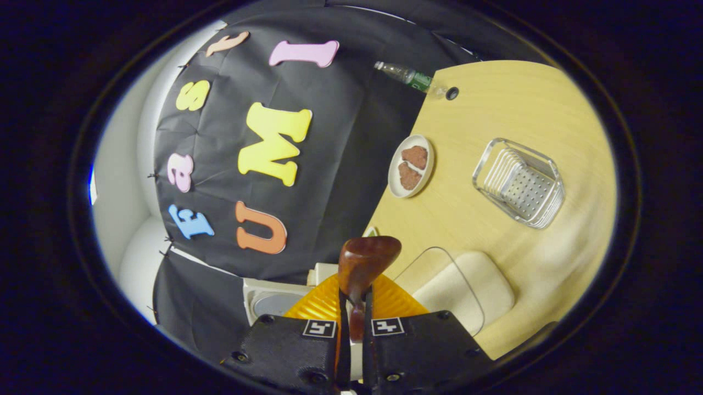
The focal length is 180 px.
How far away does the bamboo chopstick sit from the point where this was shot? I can't see the bamboo chopstick here.
